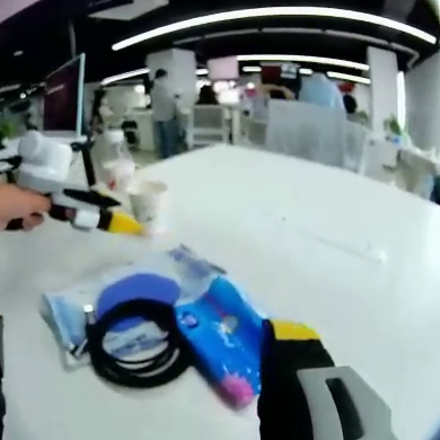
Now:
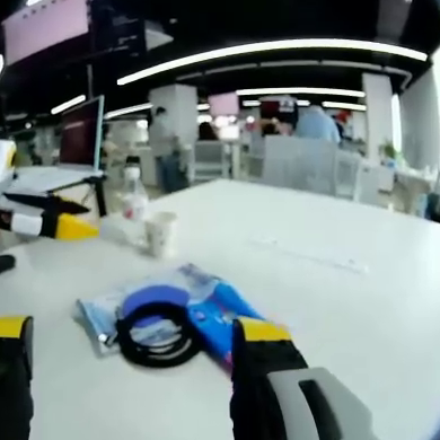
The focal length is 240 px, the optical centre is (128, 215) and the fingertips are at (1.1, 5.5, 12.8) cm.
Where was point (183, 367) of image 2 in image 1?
[166, 388]
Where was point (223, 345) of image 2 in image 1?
[217, 360]
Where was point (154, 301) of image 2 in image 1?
[135, 299]
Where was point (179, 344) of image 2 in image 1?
[163, 358]
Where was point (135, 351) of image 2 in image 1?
[109, 366]
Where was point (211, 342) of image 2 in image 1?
[202, 355]
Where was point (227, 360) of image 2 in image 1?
[219, 378]
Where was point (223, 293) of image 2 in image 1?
[221, 292]
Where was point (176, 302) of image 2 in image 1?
[162, 301]
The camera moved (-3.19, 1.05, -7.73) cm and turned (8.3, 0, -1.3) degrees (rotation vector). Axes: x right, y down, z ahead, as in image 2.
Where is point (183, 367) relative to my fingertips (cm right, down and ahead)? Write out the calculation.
Match in image 1: (166, 388)
Lens distortion: too large to triangulate
Estimated depth ≈ 23.2 cm
Right of the camera ≈ 6.4 cm
Down from the camera ≈ 17.8 cm
From the fingertips = (right, down, depth) - fingertips = (6.4, 17.8, 23.2) - (1.1, 5.5, 12.8) = (5.3, 12.3, 10.4) cm
Would the fingertips close on that exact spot? no
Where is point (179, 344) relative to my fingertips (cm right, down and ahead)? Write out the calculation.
Match in image 1: (163, 358)
Lens distortion: noticeable, but triangulation still works here
Without the rotation = (163, 358) rotated by (-8.3, 0, 1.3) degrees = (163, 411)
Disparity in y = 411 - 344 = 67 px
Pixels from centre = 411 - 215 = 196 px
Depth = (focal length × move down - pixels from centre × move ahead) / disparity = (240 × 1.05 - 196 × (-7.73)) / 67 = (252 - (-1515.08)) / 67 = 1767.08 / 67 = 26.4 cm
Right of the camera ≈ 6.5 cm
Down from the camera ≈ 16.3 cm
From the fingertips = (right, down, depth) - fingertips = (6.5, 16.3, 26.4) - (1.1, 5.5, 12.8) = (5.4, 10.8, 13.6) cm
Would the fingertips close on that exact spot? no
